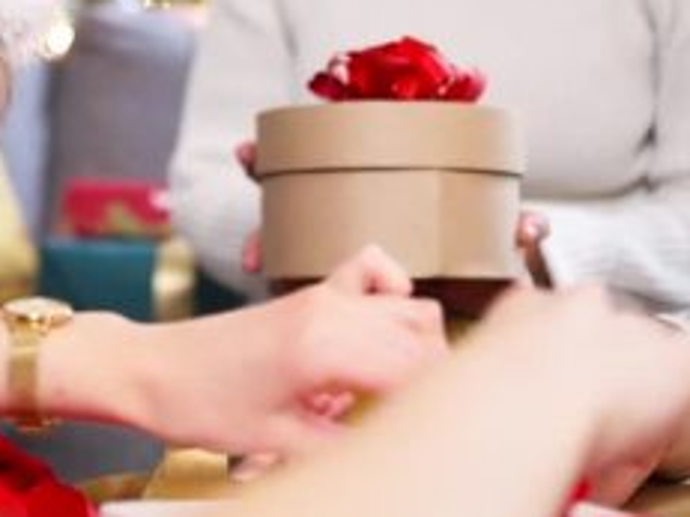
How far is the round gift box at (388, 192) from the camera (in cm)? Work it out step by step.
Edge pixels: (258, 192), (520, 192)
Real span ≈ 18.3 cm
Span in pixels = 520 − 258 = 262 px
Focal length ≈ 2240 px
Depth = focal length × real span ÷ span in pixels = 2240 × 18.3 ÷ 262 = 156.5 cm
